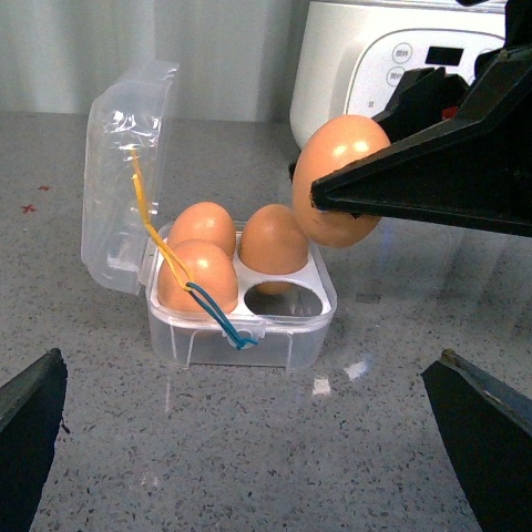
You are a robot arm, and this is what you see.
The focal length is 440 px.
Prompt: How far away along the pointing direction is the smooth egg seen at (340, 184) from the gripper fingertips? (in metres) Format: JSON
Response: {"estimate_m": 0.075}

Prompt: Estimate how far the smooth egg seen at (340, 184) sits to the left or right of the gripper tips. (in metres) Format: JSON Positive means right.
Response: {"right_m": 0.039}

